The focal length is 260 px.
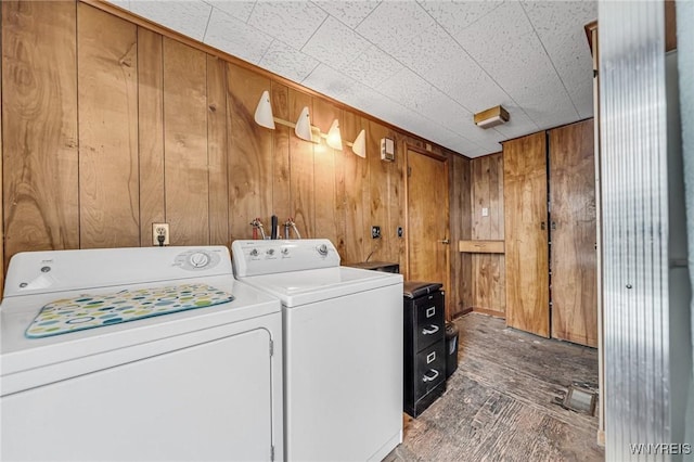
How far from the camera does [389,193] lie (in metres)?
2.58

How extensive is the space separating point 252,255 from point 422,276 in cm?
213

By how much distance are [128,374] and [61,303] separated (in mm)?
473

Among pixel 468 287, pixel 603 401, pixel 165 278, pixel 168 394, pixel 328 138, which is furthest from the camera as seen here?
pixel 468 287

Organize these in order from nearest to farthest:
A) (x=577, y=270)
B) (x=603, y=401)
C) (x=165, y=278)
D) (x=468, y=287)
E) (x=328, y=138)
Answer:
(x=165, y=278)
(x=603, y=401)
(x=328, y=138)
(x=577, y=270)
(x=468, y=287)

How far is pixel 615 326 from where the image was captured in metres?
0.58

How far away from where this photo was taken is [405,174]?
8.96 ft

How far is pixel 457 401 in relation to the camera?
174 centimetres

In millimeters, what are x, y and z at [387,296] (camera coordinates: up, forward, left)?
(-323, 1264, -200)

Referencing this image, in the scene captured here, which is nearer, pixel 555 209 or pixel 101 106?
pixel 101 106

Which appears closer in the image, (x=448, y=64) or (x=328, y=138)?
(x=448, y=64)

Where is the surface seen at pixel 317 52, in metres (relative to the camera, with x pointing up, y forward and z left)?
(1.05, 1.51, 0.18)

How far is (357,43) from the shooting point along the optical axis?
144cm

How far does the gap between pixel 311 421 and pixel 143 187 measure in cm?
134

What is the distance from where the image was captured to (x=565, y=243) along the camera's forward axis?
2.63 meters

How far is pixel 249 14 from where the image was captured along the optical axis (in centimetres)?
126

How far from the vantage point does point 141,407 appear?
651 millimetres

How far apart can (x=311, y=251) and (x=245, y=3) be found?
128 cm

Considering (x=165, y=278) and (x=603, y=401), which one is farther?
(x=603, y=401)

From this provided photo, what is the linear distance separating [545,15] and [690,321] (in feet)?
4.78

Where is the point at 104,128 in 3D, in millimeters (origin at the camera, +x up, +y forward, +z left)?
(482, 1206, 1140)

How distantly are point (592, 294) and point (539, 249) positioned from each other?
58cm

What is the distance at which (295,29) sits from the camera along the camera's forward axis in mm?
1345
